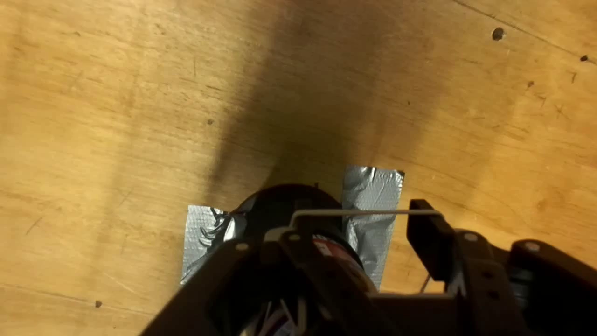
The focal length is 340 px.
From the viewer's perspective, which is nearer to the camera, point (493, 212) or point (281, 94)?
point (281, 94)

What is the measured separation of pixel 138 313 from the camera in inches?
10.72

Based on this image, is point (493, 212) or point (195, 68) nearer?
point (195, 68)

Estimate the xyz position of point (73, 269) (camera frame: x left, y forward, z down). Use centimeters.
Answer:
(17.0, 25.7, 7.5)

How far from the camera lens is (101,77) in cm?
23.0

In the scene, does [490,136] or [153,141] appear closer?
[153,141]

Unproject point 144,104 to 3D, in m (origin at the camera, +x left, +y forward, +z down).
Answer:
(0.108, 0.237, -0.045)

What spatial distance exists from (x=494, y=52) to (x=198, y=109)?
8.91 inches

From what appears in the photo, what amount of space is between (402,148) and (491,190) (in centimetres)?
8.9

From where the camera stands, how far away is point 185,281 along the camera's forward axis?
10.63 inches

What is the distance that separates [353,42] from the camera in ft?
0.809

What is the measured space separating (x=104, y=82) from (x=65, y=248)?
126mm

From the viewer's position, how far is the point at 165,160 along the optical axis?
0.812ft

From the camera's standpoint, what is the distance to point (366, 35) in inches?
9.71

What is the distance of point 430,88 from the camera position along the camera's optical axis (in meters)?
0.262

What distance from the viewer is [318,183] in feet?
0.876

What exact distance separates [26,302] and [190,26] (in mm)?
238
